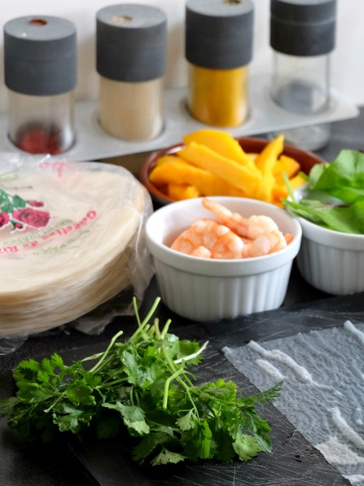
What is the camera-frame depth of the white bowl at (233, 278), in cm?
121.6
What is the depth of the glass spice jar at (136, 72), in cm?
131.7
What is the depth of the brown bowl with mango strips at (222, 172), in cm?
133.2
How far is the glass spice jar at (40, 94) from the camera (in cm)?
128.5
